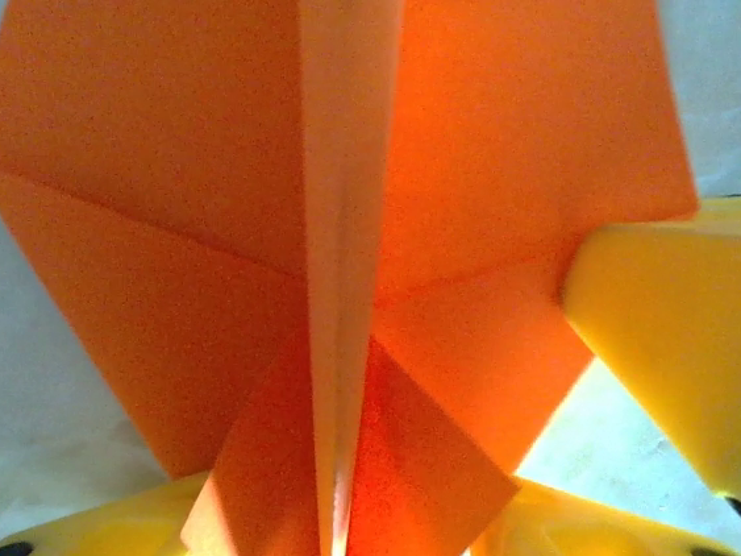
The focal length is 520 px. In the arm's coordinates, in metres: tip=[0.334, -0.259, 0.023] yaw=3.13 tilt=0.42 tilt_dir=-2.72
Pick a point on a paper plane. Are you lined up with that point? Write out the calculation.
Paper plane: at (340, 248)
Spot straight below the gripper: (360, 494)
Error right in the picture ~ -0.002 m
Error up in the picture ~ 0.044 m
Picture right, in the arm's axes = (cos(yaw), sin(yaw)) = (cos(3.13), sin(3.13)) = (-1.000, 0.012)
Picture up, in the arm's axes = (-sin(yaw), cos(yaw)) = (-0.012, -1.000)
Move = error right * picture right + error up * picture up = -0.002 * (-1.000, 0.012) + 0.044 * (-0.012, -1.000) = (0.001, -0.044) m
Target = tip + move = (0.334, -0.259) + (0.001, -0.044) = (0.335, -0.303) m
Distance to move = sqrt(0.001**2 + (-0.044)**2) = 0.044 m
Lined up (within 0.02 m)? 0.044 >= 0.02, so no
